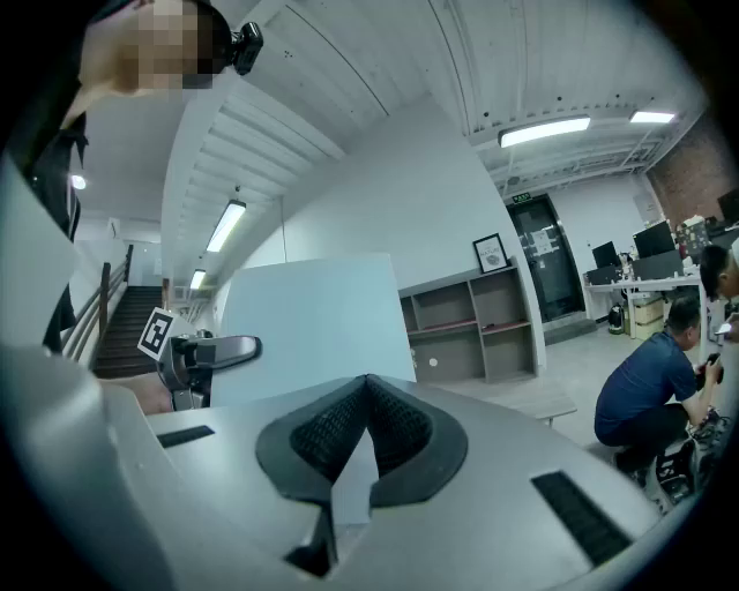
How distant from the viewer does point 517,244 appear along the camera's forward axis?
0.775 m

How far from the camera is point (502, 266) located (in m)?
0.790

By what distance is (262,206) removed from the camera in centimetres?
208.0

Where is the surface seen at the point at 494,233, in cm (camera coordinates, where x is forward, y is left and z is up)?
(82.4, -69.8, 33.3)

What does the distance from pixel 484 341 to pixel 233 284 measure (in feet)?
3.655

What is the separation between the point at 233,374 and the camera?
16.0 cm

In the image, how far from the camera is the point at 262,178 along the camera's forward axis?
1.641 meters

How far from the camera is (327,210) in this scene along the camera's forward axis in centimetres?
154.0

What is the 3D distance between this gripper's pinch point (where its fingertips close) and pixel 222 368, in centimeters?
17.7

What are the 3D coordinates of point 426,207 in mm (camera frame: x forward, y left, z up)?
(1059, -377, 572)

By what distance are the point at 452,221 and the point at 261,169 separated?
2.036 meters

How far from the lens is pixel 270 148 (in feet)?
4.300

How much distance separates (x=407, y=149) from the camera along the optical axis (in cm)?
112.1

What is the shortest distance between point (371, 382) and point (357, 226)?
1.385 m

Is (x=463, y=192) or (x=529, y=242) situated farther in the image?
(x=529, y=242)

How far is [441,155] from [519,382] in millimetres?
1478

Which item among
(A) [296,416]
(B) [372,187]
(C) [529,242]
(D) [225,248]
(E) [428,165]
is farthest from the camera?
(D) [225,248]

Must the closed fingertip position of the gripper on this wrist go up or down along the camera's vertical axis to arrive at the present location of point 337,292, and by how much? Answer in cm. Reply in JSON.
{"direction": "up", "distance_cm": 5.4}

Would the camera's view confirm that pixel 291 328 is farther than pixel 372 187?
No

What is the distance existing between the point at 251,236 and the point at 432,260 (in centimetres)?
286.1

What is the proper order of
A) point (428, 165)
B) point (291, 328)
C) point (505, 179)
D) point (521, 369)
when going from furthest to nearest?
point (505, 179)
point (428, 165)
point (521, 369)
point (291, 328)

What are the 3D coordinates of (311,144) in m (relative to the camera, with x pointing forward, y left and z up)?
(1.421, 0.605, 1.530)

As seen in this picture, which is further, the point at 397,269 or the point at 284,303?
the point at 397,269

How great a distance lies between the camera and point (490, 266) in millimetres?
835

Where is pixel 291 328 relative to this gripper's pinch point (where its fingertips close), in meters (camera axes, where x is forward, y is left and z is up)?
(0.086, 0.085, 0.011)

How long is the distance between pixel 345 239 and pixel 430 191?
752mm

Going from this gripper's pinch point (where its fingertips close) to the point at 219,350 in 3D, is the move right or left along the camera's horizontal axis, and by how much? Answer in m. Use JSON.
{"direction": "left", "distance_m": 0.161}
